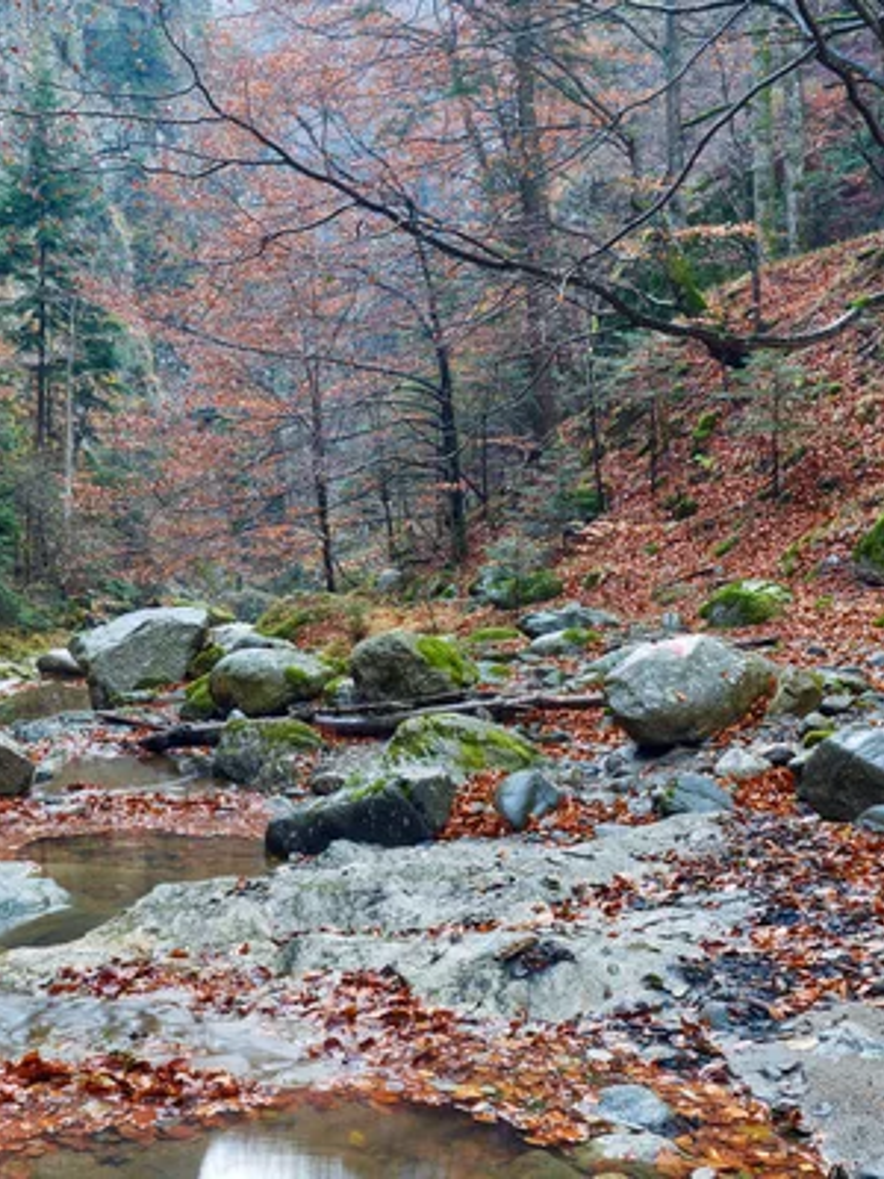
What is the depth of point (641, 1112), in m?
3.55
